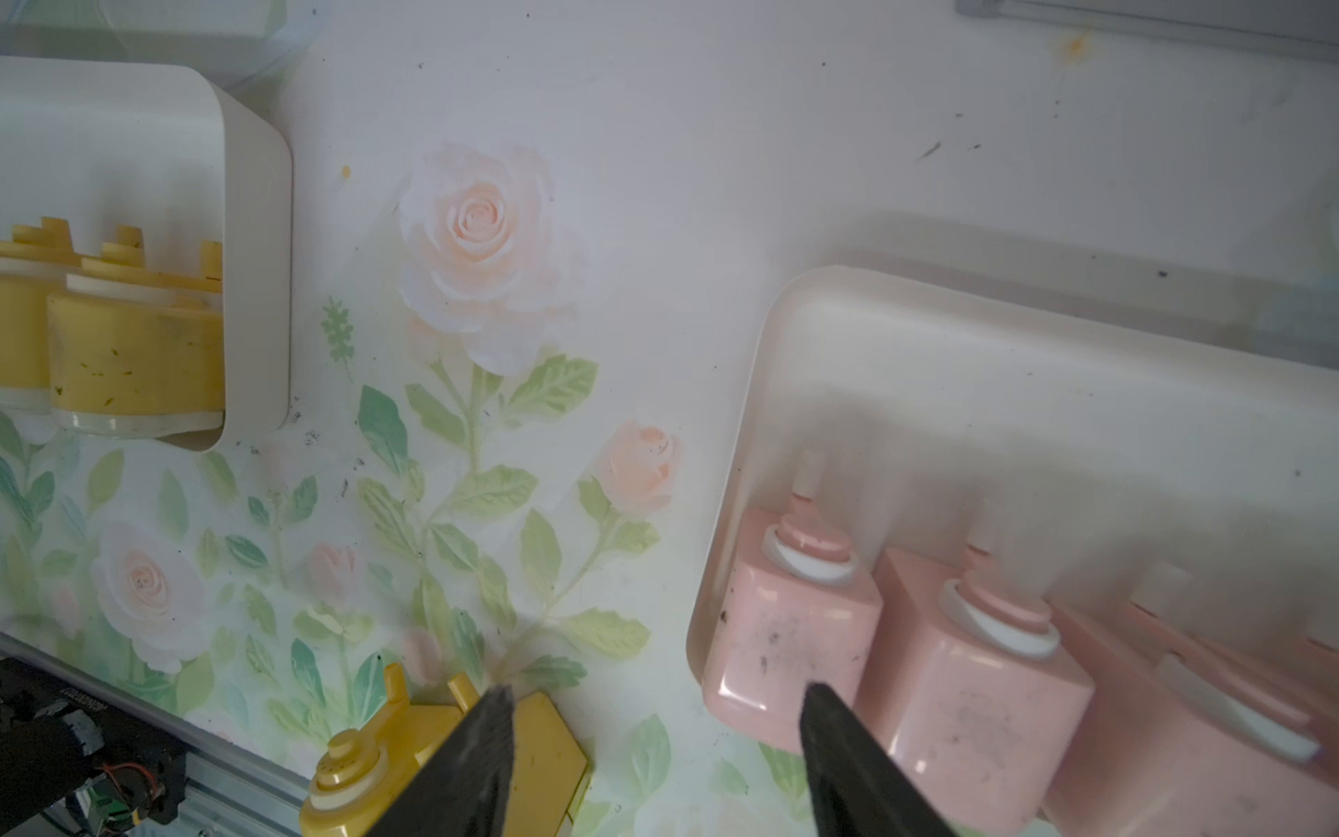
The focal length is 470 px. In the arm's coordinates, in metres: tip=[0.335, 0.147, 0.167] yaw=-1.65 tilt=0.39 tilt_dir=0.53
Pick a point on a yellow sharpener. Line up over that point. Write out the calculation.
Yellow sharpener: at (374, 757)
Spot straight below the gripper: (722, 516)
Error right in the image ≈ -0.180 m
Error up in the image ≈ -0.131 m
Image right, in the arm's axes = (cos(yaw), sin(yaw)) = (cos(-1.65), sin(-1.65)) = (-0.079, -0.997)
Image up, in the arm's axes = (-sin(yaw), cos(yaw)) = (0.997, -0.079)
Move = error right × image right + error up × image up = -0.180 × (-0.079, -0.997) + (-0.131) × (0.997, -0.079) = (-0.116, 0.190) m
Goal = tip + move = (0.335, 0.147) + (-0.116, 0.190) = (0.219, 0.337) m
Distance to move = √((-0.116)² + 0.190²) = 0.223 m
Lined up before moving (within 0.02 m)? 0.223 ≥ 0.02, so no
